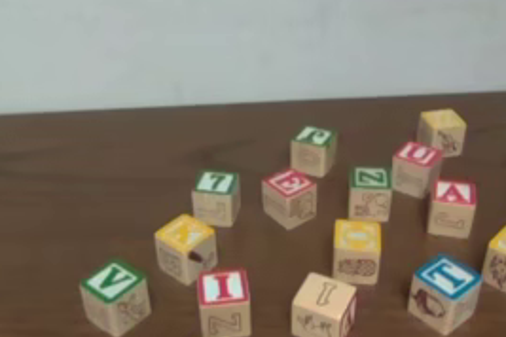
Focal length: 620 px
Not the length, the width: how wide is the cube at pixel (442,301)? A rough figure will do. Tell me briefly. Approximately 0.04 m.
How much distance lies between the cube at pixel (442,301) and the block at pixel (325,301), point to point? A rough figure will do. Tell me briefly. approx 0.07 m
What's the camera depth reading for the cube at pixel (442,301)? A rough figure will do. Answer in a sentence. It's 0.36 m away.
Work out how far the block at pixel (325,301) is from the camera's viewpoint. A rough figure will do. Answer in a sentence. That's 0.36 m.
